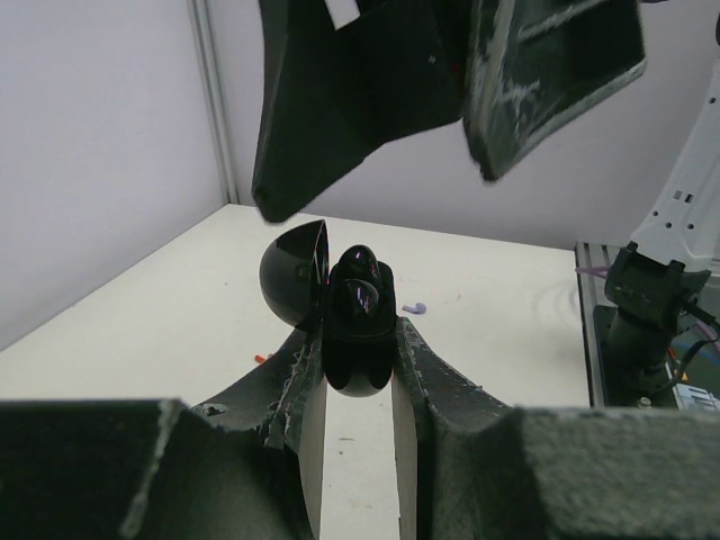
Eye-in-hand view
- Quick one: depth of the point at (323, 252)?
- 13 cm
- Compute the depth of the point at (631, 370) in camera coordinates.
- 50 cm
- Let me know the depth of the point at (315, 98).
- 16 cm
